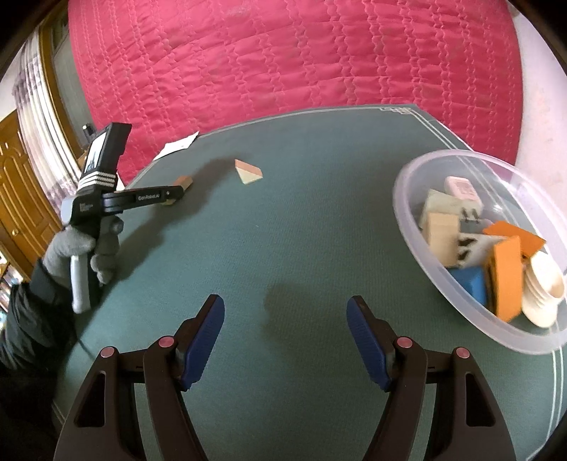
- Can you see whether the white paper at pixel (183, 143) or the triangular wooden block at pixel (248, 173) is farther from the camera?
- The white paper.
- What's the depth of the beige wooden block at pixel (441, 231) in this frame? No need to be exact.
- 13 centimeters.
